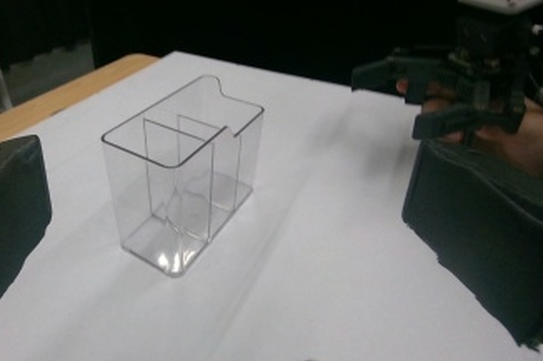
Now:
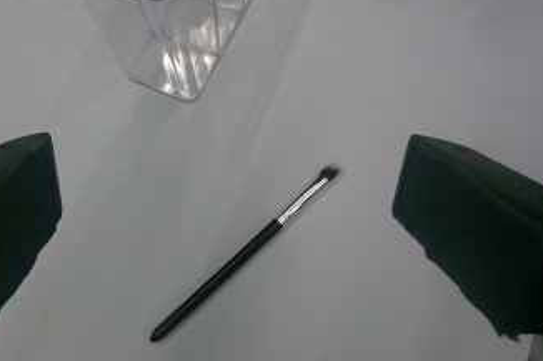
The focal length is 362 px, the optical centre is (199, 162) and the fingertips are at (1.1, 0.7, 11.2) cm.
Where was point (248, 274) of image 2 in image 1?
out of view
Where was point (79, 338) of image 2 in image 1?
out of view
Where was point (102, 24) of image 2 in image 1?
[114, 198]
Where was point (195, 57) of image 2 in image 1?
[186, 240]
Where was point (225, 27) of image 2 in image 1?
[216, 221]
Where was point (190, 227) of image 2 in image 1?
out of view
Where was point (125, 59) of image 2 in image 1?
[123, 229]
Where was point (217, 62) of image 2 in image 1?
[204, 247]
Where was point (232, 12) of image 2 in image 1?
[223, 211]
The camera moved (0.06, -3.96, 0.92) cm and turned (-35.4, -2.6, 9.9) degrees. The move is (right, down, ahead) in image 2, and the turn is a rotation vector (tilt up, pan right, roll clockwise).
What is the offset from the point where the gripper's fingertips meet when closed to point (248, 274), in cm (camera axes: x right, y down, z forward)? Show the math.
In image 1: out of view, so can't triangulate
Depth ~ 21.6 cm
Right of the camera = (x - centre x) * depth / focal length = (248 - 199) * 21.6 / 362 = 2.9 cm
Down from the camera = (y - centre y) * depth / focal length = (274 - 162) * 21.6 / 362 = 6.7 cm
Offset = (right, down, depth) - fingertips = (2.9, 6.7, 21.6) - (1.1, 0.7, 11.2) = (1.8, 6.0, 10.4) cm
Between the fingers? no
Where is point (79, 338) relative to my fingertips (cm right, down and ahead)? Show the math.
In image 1: out of view, so can't triangulate
Depth ~ 21.6 cm
Right of the camera ~ -7.3 cm
Down from the camera ~ 10.6 cm
Offset = (right, down, depth) - fingertips = (-7.3, 10.6, 21.6) - (1.1, 0.7, 11.2) = (-8.4, 9.9, 10.4) cm
Between the fingers? no
